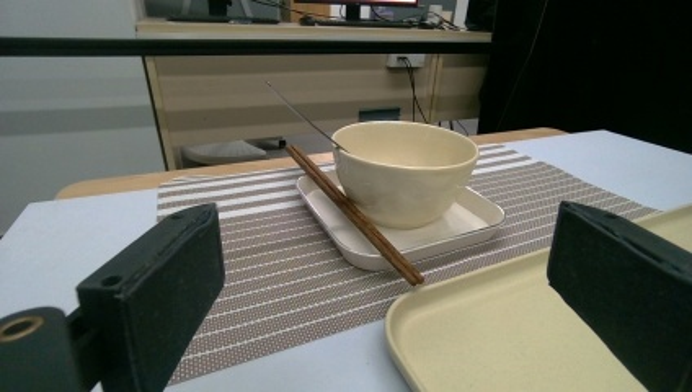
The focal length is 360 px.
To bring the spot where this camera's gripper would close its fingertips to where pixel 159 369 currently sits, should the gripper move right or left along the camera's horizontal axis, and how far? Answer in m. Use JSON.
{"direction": "left", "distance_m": 0.044}

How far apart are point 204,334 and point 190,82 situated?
4.080 feet

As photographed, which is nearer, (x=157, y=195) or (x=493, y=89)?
(x=157, y=195)

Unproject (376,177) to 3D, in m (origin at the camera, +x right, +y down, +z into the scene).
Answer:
(0.021, -0.013, 0.254)

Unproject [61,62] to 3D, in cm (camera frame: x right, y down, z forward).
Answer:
(-85.8, -39.9, 105.3)

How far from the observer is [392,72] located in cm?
152.1

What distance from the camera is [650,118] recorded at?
112.7 centimetres

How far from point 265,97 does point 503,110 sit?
0.964m

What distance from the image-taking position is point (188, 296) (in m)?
0.075

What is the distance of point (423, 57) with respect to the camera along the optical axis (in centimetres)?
153.1

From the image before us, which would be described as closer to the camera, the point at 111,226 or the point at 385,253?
the point at 385,253

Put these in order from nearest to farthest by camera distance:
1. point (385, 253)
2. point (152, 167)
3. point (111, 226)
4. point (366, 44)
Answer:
1. point (385, 253)
2. point (111, 226)
3. point (366, 44)
4. point (152, 167)

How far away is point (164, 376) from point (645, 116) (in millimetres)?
1498

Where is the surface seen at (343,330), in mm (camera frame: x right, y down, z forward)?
(-2, 77, 202)

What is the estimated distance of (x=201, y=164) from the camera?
6.051 feet

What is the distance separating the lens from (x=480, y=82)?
1727 millimetres

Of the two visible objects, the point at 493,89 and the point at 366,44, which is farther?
the point at 493,89

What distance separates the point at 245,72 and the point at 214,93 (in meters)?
0.137

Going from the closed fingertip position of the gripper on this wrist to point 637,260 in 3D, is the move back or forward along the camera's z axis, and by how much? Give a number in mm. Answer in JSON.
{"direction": "back", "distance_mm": 45}

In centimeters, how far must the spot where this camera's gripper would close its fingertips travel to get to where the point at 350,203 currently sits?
17.2

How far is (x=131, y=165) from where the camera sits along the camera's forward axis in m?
1.253

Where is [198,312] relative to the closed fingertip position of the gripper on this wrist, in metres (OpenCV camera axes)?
(-0.043, 0.019, -0.034)

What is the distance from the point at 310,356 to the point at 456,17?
192.1 centimetres

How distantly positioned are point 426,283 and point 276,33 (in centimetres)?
120.3

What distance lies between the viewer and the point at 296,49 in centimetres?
104.9

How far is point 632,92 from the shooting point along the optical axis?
1.166 meters

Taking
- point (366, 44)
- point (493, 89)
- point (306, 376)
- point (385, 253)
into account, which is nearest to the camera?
point (306, 376)
